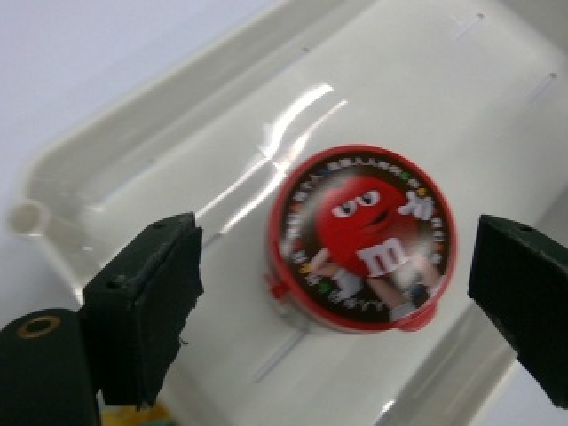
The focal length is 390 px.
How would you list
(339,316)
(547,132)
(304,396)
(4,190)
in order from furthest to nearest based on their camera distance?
1. (547,132)
2. (4,190)
3. (304,396)
4. (339,316)

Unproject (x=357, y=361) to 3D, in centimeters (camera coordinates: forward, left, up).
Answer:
(18.9, -3.7, -7.3)

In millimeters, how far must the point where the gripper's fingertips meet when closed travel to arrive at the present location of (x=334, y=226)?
14

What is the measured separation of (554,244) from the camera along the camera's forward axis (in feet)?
0.248

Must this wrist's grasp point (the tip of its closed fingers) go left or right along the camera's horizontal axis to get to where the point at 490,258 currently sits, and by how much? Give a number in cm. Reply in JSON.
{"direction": "right", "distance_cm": 3.3}

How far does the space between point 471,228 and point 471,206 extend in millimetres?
13

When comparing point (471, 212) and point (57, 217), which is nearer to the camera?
point (57, 217)

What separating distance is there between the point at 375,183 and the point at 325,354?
3.85 inches

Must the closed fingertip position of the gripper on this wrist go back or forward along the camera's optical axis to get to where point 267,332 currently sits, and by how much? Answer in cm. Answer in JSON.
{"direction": "forward", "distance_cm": 7.7}

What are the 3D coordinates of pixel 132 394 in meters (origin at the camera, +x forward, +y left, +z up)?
(0.069, 0.027, -0.032)

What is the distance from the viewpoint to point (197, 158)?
214mm

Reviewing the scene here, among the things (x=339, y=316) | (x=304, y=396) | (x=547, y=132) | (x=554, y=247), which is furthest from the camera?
(x=547, y=132)

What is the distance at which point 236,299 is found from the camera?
19.4cm

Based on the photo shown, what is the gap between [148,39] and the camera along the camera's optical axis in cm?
23.5

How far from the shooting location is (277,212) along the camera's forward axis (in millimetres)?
129

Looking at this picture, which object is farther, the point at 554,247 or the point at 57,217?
the point at 57,217

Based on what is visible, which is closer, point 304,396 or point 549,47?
point 304,396

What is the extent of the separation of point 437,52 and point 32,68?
245mm

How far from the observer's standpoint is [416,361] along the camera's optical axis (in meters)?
0.190

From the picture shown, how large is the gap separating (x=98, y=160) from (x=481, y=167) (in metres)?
0.213

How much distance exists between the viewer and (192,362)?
183 millimetres

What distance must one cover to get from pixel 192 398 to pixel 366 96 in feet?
0.619

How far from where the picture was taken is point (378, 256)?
0.408 ft

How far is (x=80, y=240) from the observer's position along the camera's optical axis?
0.638 ft

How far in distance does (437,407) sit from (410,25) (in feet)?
0.754

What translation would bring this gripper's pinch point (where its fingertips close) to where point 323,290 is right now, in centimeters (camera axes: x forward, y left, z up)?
(0.8, 0.2, -1.7)

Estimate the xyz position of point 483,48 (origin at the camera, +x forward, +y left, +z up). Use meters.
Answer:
(0.250, -0.134, 0.110)
